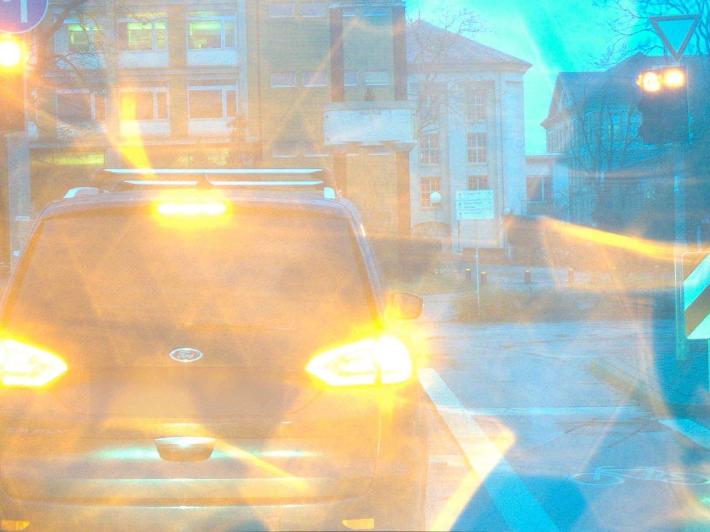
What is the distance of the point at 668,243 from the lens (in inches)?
523

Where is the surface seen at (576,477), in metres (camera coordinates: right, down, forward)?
(1.93, 1.83, 13.24)

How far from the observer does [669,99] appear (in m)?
16.3

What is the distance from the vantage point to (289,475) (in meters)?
5.51

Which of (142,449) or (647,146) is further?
(647,146)

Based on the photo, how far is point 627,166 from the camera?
13.4 metres

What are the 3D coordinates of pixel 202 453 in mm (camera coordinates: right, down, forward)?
(-552, 676, 5503)

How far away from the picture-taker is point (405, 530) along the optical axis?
5512 millimetres

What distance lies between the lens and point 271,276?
18.1ft

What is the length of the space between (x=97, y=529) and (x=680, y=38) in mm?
12129

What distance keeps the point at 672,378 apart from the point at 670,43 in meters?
4.43

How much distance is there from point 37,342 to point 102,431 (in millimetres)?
406

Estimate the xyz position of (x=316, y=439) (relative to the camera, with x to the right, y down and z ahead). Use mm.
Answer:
(-140, 628, 5546)

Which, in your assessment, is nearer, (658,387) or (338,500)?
(338,500)

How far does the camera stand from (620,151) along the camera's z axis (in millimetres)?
13338

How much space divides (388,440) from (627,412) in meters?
8.04

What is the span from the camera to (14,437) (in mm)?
5561

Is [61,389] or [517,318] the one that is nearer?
[61,389]

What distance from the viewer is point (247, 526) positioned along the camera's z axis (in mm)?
5495

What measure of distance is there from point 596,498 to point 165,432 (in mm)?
8340

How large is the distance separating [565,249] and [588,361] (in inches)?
39.6
